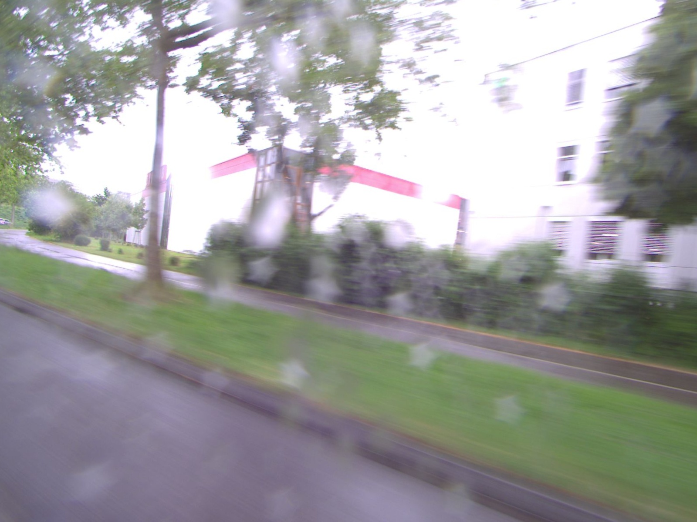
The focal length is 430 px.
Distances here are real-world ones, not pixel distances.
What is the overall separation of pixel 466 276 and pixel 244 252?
370 inches

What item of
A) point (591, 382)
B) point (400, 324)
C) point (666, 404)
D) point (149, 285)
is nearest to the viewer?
point (666, 404)

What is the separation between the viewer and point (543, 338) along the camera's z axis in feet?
35.7

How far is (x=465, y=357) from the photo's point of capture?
23.5 ft

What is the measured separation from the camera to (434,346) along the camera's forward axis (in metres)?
7.49

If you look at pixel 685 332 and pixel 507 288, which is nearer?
pixel 685 332

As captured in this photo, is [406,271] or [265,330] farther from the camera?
[406,271]

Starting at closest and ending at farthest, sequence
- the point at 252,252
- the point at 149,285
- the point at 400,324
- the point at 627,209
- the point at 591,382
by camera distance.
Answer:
1. the point at 591,382
2. the point at 149,285
3. the point at 400,324
4. the point at 627,209
5. the point at 252,252

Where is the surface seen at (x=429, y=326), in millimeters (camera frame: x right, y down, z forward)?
(2203, 1711, 11435)

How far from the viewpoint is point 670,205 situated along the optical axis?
9456mm

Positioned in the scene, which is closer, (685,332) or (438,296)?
(685,332)

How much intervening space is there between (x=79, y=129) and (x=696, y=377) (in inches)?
836

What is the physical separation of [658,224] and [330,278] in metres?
9.99

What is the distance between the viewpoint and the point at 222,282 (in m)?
17.8

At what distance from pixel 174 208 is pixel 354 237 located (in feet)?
155

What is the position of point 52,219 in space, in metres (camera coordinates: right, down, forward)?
(-24.30, -3.29, 36.87)

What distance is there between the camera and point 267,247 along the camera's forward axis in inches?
687

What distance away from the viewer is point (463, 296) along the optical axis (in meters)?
12.7

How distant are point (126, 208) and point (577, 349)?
53995 millimetres

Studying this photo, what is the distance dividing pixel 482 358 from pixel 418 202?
32.9 metres

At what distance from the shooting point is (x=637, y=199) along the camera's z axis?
11609mm

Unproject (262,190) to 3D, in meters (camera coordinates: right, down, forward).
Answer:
(-6.52, -5.17, 33.54)

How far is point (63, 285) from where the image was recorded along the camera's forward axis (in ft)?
34.3
